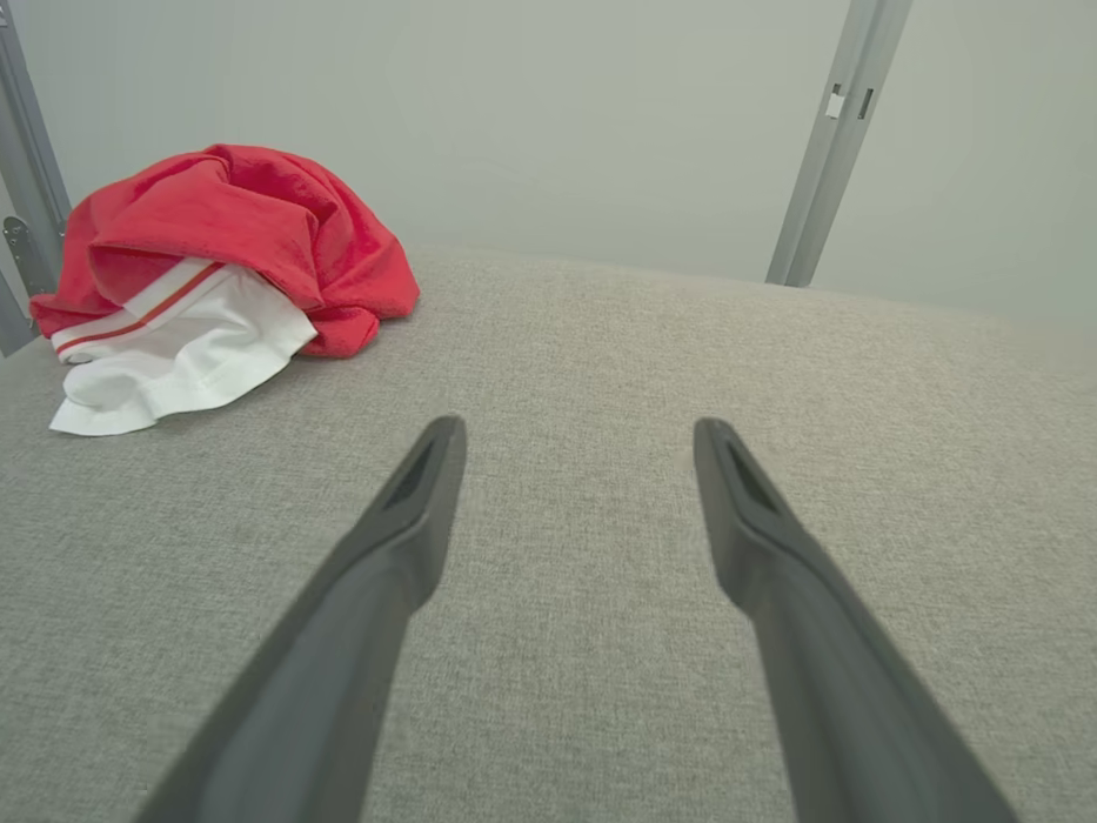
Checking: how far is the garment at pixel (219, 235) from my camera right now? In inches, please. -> 9.2 in
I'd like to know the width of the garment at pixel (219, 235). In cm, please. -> 11.4 cm
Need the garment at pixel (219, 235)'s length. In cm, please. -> 17.5 cm
